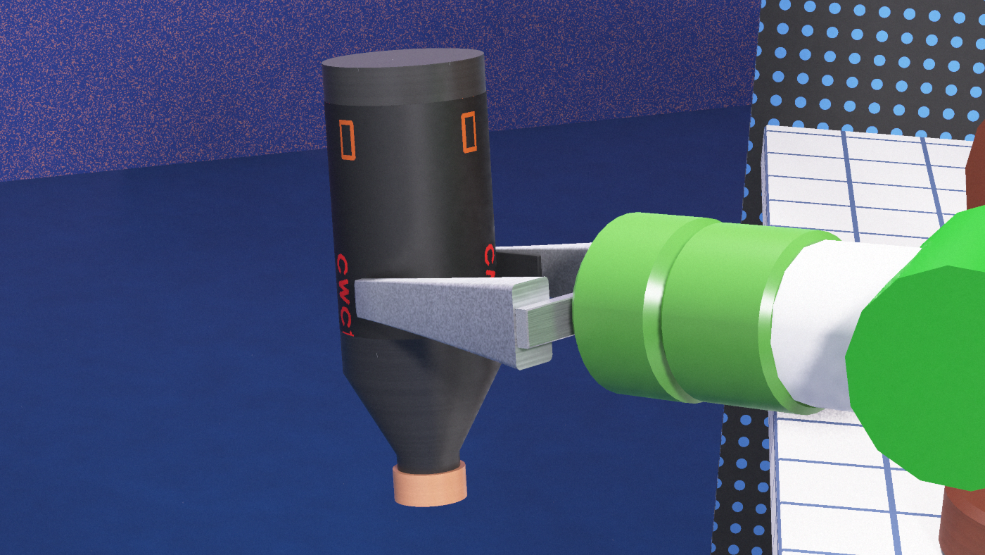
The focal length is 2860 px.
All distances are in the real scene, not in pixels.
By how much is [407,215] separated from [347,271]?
0.122 feet

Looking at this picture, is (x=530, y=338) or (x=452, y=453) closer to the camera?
(x=530, y=338)

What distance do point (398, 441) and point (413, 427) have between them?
0.01 meters

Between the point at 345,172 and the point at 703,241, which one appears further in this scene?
the point at 345,172

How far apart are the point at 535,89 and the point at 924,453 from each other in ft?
11.58

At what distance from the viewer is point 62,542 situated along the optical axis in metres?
2.90

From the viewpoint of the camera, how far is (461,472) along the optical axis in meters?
1.17

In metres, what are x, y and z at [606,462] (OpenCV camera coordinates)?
(0.127, 0.207, 3.195)

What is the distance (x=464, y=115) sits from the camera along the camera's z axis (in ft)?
3.69

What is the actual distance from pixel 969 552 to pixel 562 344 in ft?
7.36

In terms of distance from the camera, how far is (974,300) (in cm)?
93.5

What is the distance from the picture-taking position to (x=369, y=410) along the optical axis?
115.9 centimetres

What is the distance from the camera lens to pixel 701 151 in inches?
173.87

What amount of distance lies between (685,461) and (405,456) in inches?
81.49

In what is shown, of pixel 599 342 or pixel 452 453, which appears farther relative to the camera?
pixel 452 453

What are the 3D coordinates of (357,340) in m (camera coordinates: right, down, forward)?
(-0.054, 0.025, 1.142)

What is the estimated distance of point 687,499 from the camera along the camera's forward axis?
3.11 m

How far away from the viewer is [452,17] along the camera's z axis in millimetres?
4350

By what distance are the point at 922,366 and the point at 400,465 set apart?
287 mm

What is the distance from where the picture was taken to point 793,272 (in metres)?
1.01

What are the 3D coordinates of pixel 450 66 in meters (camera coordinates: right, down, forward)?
(-0.016, -0.082, 1.117)
